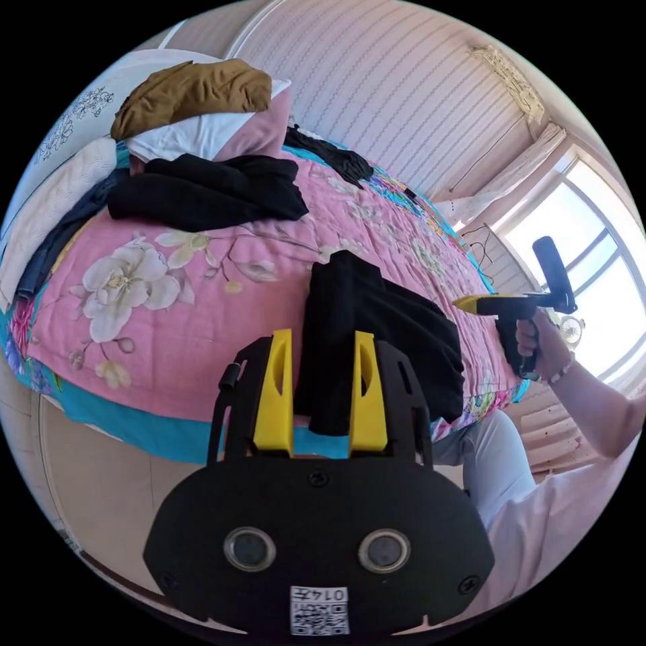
Q: Give the 3D distance separating the surface at (191, 443) and the surface at (334, 472).
[A] 411 millimeters
[B] 204 millimeters
[C] 1666 millimeters
[D] 827 millimeters
A: [B]
Q: Between the surface at (293, 246) and the surface at (275, 293), what's the distance?
[A] 95 millimeters
[B] 134 millimeters
A: [A]
Q: I want to know how far the surface at (191, 443) is from the camera.
[A] 267 millimeters
[B] 457 millimeters
[C] 156 millimeters
[D] 91 millimeters
A: [C]
Q: Distance between the surface at (400, 476) and the surface at (467, 446) please
[A] 711 millimeters
[B] 359 millimeters
A: [A]
Q: Is the surface at (467, 446) nearer the camera than the surface at (400, 476) is?
[A] No
[B] Yes
A: [A]
